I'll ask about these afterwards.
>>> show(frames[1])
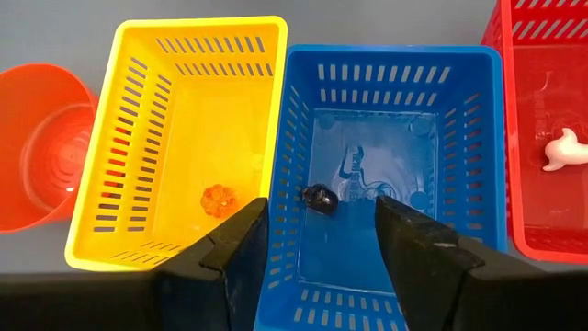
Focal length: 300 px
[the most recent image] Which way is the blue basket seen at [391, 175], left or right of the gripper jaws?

Right.

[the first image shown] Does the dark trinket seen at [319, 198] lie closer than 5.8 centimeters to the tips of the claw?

No.

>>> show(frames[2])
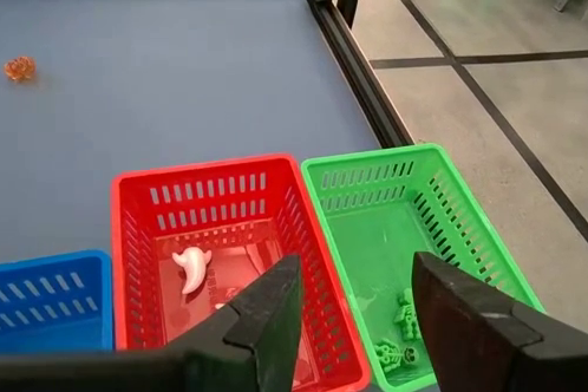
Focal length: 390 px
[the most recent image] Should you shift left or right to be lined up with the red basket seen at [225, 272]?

Left.

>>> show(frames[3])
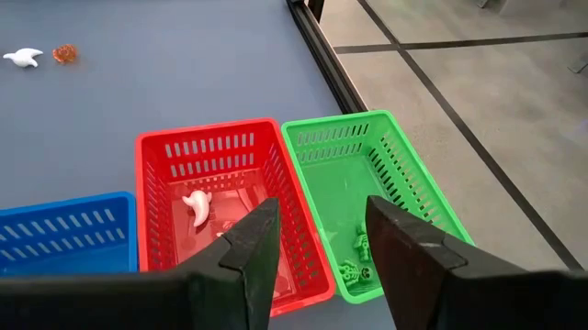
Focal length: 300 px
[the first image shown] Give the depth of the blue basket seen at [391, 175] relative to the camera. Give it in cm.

20.0 centimeters.

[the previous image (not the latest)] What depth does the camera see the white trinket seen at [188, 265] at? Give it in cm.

25.0 centimeters.

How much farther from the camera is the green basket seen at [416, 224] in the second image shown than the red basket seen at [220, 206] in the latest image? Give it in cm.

4.4 centimeters.

